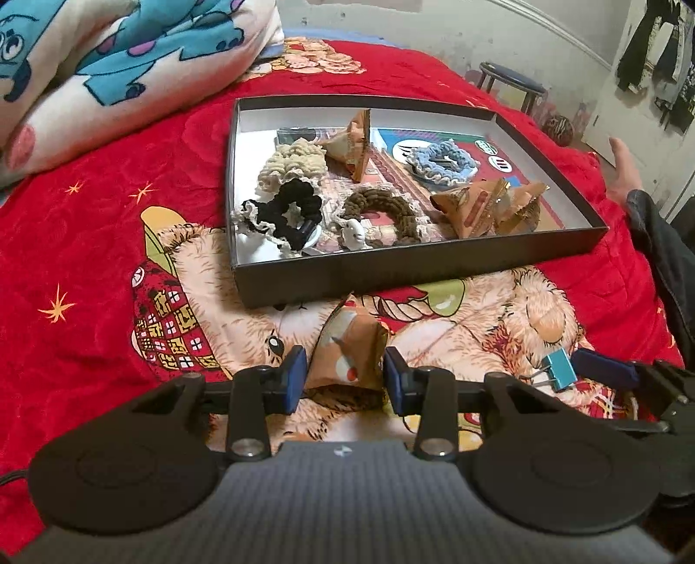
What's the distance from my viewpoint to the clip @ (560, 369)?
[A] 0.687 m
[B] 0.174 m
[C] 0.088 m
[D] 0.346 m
B
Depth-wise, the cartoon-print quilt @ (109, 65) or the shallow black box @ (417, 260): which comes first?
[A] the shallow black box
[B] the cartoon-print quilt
A
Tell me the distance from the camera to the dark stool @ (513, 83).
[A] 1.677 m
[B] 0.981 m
B
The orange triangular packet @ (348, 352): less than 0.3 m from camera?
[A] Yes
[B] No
A
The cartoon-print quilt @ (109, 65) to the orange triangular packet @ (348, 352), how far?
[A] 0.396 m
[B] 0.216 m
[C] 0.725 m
A
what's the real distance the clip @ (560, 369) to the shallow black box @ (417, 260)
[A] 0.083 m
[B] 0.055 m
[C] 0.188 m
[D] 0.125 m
D
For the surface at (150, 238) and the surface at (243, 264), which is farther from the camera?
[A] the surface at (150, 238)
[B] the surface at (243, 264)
A
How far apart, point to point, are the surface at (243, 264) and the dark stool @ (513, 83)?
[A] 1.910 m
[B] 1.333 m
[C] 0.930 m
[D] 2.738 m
B
